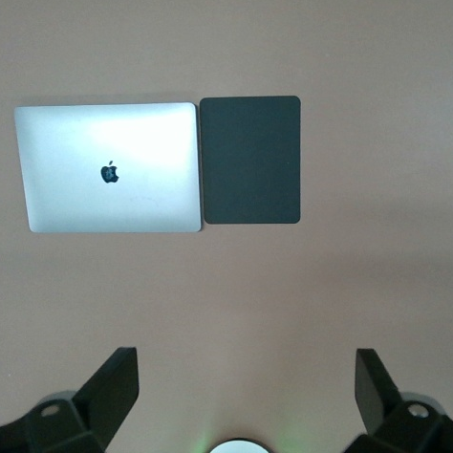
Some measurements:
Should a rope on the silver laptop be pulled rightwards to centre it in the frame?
yes
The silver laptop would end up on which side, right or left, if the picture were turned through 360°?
left
